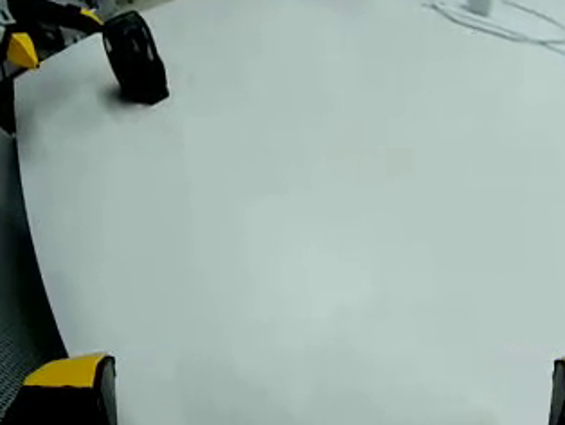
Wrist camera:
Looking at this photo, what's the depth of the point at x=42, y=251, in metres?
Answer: 0.241 m
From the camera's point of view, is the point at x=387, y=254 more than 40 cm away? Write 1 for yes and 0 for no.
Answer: 0
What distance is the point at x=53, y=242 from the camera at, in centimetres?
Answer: 24.6 cm
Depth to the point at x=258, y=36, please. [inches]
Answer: 16.5 in
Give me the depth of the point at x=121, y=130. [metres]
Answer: 0.326 m
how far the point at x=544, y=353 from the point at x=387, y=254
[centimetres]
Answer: 10.2 cm
